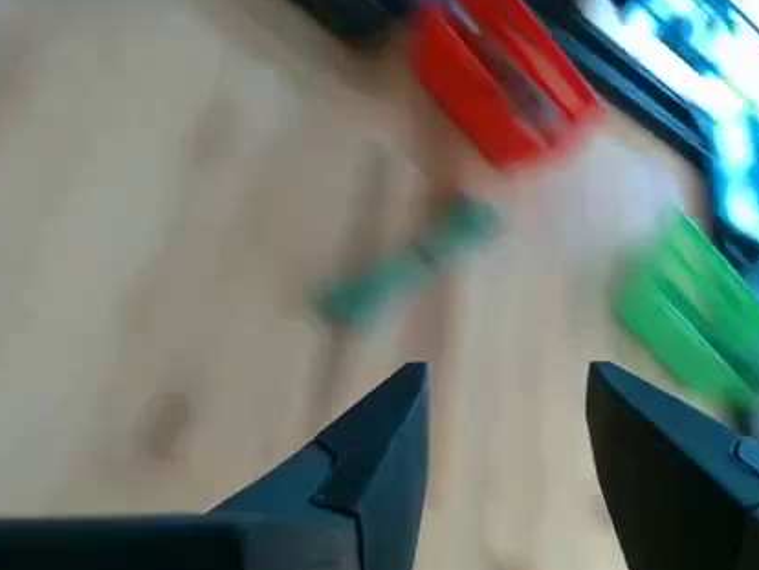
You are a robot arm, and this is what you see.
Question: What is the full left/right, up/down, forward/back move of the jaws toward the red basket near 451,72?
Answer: 0.7 in to the left; 1.8 in up; 15.0 in forward.

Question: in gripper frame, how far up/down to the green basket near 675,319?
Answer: 5.7 in down.

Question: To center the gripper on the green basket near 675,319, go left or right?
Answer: Right.

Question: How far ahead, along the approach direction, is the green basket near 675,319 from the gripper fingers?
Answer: 13.7 in.

